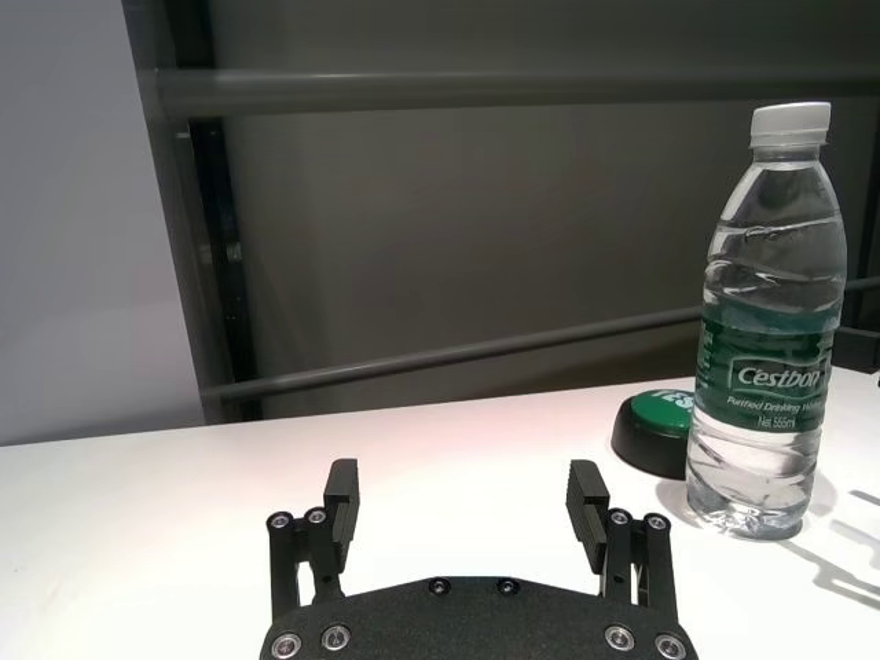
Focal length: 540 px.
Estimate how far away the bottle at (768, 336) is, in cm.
26.9
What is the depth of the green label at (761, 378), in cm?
27.6
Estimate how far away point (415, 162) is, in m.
0.846
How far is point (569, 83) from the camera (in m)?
0.640
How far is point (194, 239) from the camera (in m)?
0.652
